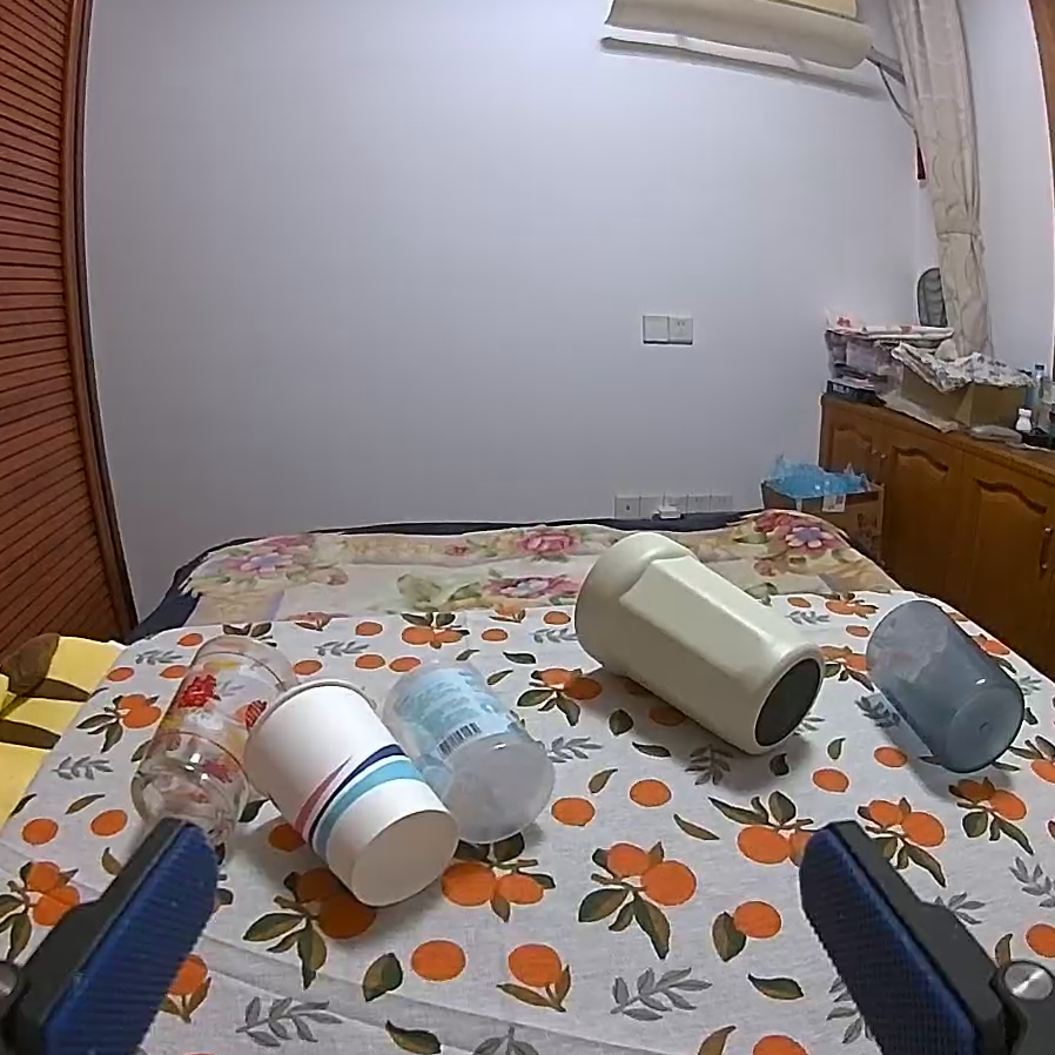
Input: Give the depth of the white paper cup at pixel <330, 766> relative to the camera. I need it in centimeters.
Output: 28.1 centimeters, roughly.
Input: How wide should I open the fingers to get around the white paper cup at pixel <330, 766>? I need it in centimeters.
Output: About 5.4 centimeters.
